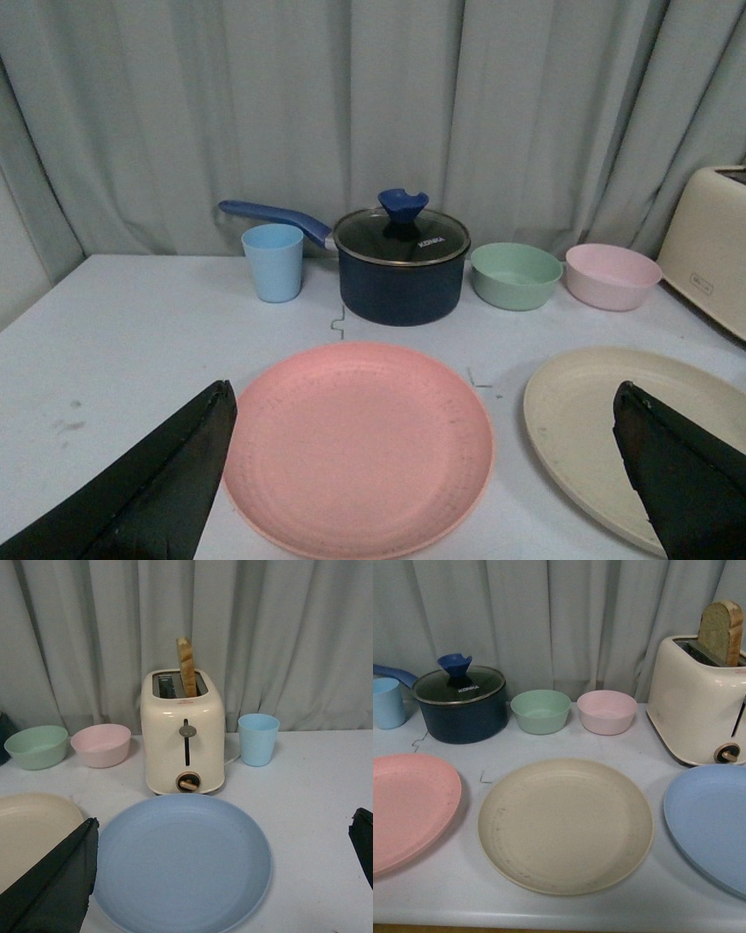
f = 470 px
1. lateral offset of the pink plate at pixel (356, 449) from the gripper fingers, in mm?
23 mm left.
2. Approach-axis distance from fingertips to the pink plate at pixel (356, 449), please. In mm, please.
Estimated 204 mm.
